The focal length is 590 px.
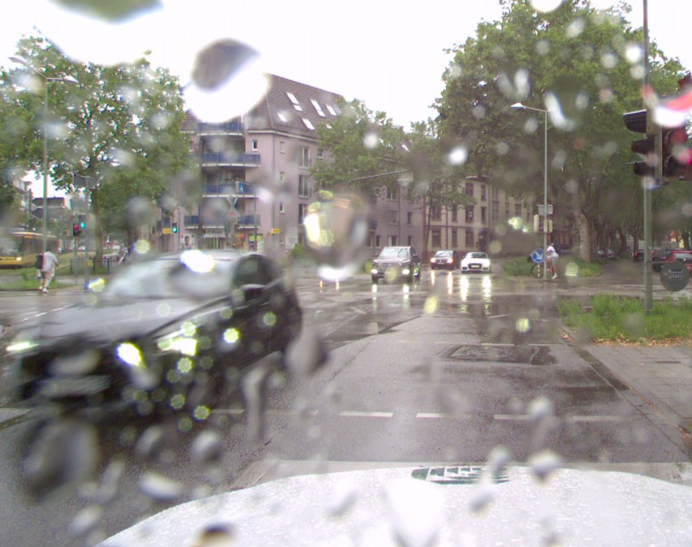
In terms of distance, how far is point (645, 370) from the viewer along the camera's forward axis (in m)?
6.61

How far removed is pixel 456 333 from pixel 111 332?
18.4ft

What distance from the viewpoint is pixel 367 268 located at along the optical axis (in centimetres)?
3619

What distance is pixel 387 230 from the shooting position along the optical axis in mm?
67277

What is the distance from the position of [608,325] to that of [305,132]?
2009 inches

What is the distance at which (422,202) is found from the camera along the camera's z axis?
7201cm

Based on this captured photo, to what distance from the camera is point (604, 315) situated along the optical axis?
940 cm

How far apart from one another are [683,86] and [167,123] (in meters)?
37.5

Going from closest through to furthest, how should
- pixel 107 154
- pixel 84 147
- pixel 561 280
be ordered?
pixel 561 280 → pixel 84 147 → pixel 107 154

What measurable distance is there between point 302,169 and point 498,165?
19.5 m

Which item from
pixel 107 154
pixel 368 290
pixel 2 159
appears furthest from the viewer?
pixel 107 154

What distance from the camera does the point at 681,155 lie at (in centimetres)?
629

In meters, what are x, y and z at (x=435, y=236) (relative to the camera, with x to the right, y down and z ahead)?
(11.77, -4.66, 75.09)

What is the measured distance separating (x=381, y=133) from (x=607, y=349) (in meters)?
50.6

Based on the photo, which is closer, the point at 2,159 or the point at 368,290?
the point at 368,290

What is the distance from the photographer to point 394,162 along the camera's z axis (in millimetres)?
56866

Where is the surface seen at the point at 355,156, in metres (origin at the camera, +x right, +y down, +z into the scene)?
(1.18, -10.52, 54.10)

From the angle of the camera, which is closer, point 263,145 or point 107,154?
point 107,154

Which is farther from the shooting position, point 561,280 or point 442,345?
point 561,280

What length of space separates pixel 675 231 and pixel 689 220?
0.20m

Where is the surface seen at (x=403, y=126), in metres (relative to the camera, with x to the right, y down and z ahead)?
(5.93, -14.20, 57.43)

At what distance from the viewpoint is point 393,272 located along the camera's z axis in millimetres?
26637

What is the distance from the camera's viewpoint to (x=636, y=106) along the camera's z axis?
6.62 metres
